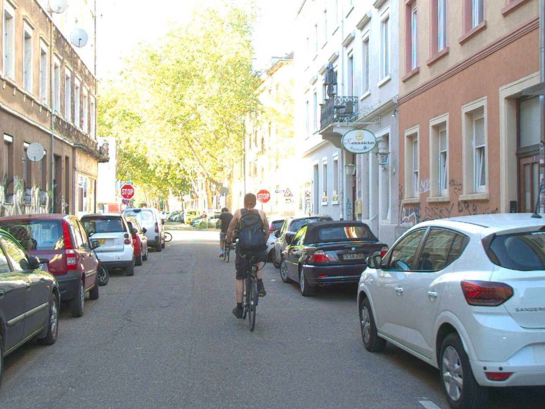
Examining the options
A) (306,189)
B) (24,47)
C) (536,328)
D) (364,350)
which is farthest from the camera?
(306,189)

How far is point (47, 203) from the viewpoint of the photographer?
27.6 m

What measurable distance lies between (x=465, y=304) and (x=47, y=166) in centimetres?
2431

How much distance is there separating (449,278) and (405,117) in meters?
15.0

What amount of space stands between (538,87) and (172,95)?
5763 centimetres

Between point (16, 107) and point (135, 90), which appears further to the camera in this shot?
point (135, 90)

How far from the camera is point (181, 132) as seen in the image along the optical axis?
65.7 m

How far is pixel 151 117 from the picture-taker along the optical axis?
66.8 meters

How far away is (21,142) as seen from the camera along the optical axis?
77.2 feet

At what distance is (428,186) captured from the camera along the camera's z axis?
18.6m

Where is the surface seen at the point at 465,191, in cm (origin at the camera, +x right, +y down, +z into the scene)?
(427, -26, 1618)

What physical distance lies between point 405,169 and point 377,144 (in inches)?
156

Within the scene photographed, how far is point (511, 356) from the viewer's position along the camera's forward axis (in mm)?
5408

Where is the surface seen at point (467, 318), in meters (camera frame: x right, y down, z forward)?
(1.51, 0.84, 5.66)

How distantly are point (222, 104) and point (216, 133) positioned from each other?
693 cm

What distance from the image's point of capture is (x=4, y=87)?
2137 cm

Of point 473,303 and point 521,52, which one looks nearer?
point 473,303

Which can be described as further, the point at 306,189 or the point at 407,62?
the point at 306,189

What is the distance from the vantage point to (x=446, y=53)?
17.2 metres

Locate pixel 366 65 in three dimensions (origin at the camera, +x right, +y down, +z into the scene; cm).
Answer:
(335, -476, 2600)

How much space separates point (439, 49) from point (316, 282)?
7952 millimetres

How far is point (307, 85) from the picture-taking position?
1535 inches

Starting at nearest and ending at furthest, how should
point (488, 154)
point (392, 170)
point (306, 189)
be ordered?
point (488, 154) < point (392, 170) < point (306, 189)
